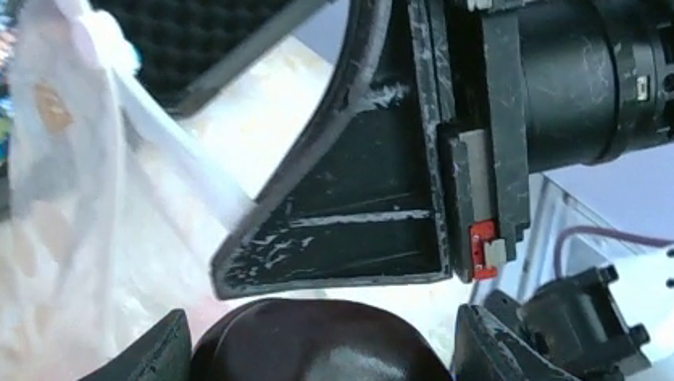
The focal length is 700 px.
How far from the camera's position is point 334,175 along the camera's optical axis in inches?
8.99

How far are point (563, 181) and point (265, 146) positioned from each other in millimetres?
380

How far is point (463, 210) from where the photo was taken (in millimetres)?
213

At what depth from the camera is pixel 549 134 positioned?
0.216m

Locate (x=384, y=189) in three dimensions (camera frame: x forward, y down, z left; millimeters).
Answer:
(231, 0, -16)

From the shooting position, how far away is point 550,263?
723 mm

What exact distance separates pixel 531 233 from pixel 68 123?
1.932 feet

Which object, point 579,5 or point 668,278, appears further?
point 668,278

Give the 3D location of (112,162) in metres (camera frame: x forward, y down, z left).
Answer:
(0.221, -0.009, 0.071)

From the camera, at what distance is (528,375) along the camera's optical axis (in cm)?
10.3

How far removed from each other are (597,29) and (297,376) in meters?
0.151

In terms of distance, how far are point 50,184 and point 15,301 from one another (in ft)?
0.745

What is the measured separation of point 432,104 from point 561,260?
1.878 feet

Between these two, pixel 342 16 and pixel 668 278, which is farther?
pixel 342 16

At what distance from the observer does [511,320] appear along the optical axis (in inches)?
24.70

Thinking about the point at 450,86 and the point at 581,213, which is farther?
the point at 581,213

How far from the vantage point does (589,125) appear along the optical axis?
217 millimetres

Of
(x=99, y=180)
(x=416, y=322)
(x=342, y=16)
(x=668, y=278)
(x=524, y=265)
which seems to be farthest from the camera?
(x=342, y=16)

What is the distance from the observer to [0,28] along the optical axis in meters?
0.464

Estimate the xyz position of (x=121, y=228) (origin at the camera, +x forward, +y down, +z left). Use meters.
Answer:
(0.244, 0.014, 0.076)

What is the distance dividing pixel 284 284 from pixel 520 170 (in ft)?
0.288

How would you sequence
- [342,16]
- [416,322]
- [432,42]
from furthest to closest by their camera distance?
[342,16]
[416,322]
[432,42]

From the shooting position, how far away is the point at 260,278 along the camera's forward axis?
0.238 metres
